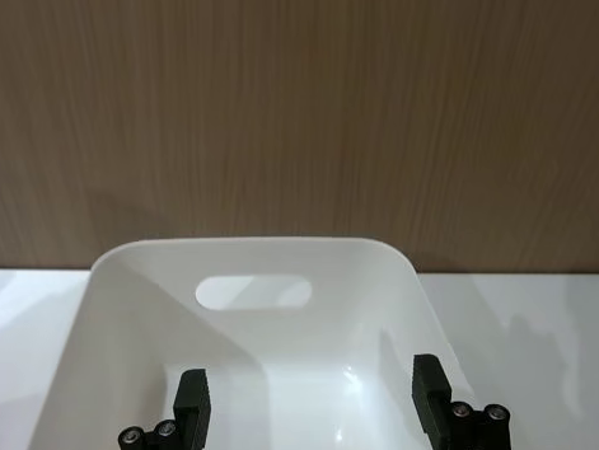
Nearer to camera: pixel (206, 303), or pixel (98, 380)?

Pixel (98, 380)

Nearer to camera: pixel (401, 229), or the white box at (238, 248)?

The white box at (238, 248)

Nearer to camera: pixel (83, 62), or pixel (99, 198)?

Pixel (83, 62)

Estimate the camera's range to pixel (216, 134). Use inches.

About 15.6 inches

please estimate depth for pixel (14, 42)
Use inches.

About 13.7 inches

